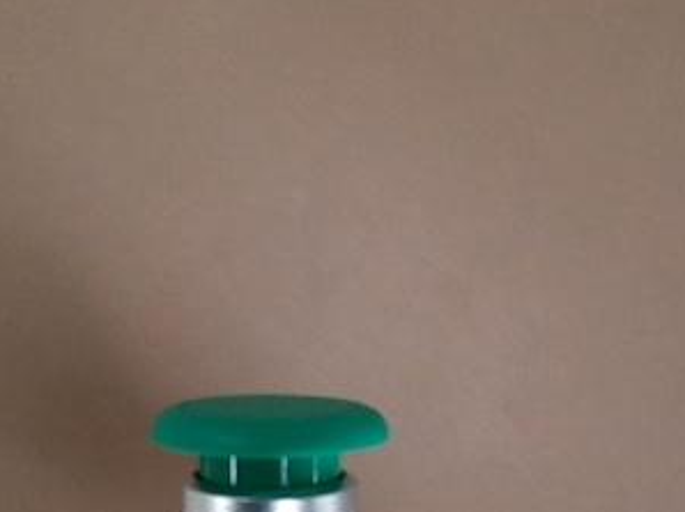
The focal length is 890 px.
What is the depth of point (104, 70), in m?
0.393
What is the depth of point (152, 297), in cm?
40.4
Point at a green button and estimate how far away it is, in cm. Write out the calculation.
Pixel: (265, 444)
Endpoints: (157, 444), (380, 444)
Apparent size = 380 - 157 = 223 px
Physical size ≈ 3.6 cm
Depth = focal length × physical size / apparent size = 890 × 3.6 / 223 = 14.4 cm
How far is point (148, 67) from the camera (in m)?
0.395
